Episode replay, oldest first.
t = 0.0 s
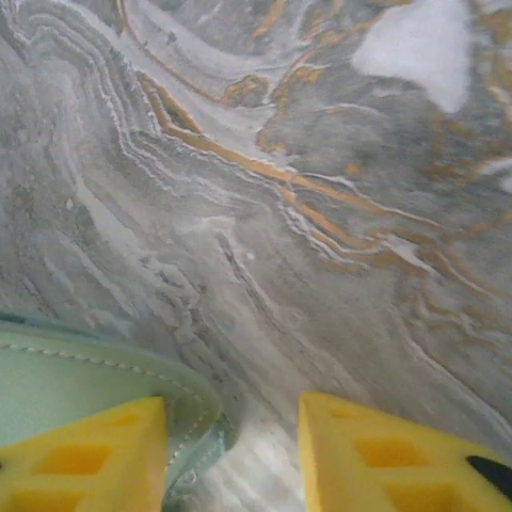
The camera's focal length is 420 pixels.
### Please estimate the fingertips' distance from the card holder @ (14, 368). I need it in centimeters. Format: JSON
{"estimate_cm": 4.7}

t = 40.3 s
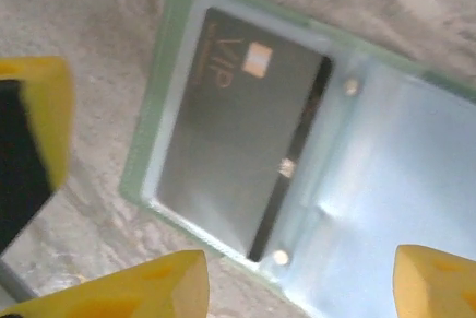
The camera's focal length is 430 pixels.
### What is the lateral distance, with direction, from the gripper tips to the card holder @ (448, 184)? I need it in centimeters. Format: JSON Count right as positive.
{"right_cm": 4.9}

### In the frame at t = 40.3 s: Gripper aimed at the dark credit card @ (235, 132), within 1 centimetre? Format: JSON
{"estimate": false}

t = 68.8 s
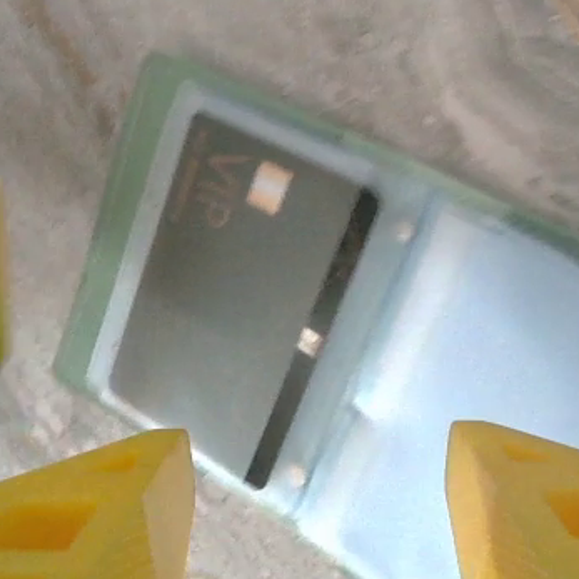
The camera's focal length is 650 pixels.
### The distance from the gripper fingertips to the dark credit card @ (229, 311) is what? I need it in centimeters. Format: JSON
{"estimate_cm": 8.7}

